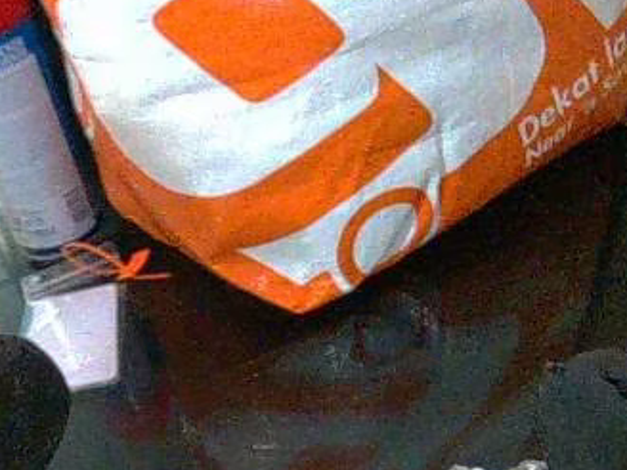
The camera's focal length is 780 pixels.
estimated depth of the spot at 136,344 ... 16 inches
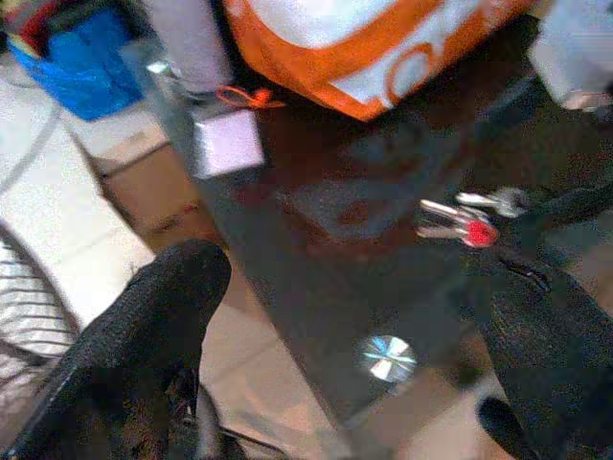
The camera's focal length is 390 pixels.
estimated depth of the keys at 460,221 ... 11 inches
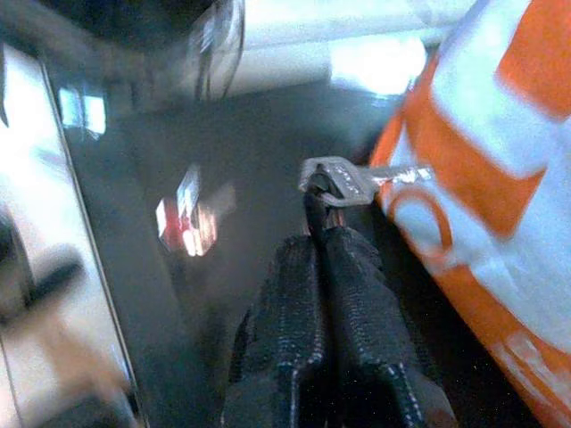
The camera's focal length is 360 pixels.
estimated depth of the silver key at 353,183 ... 4 inches
